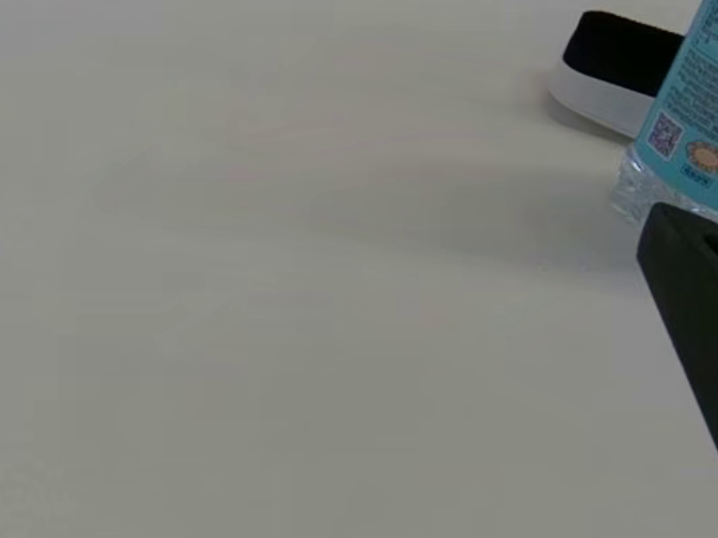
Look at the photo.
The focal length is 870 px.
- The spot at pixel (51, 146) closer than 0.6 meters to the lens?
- yep
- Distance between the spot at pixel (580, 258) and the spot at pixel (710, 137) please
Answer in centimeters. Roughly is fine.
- 6 centimeters
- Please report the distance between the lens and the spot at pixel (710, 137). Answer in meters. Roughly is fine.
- 0.32 meters
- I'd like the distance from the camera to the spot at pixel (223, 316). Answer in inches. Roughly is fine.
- 10 inches
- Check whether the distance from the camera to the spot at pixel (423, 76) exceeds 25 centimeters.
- yep
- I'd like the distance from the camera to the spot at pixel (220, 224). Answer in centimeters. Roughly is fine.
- 30 centimeters
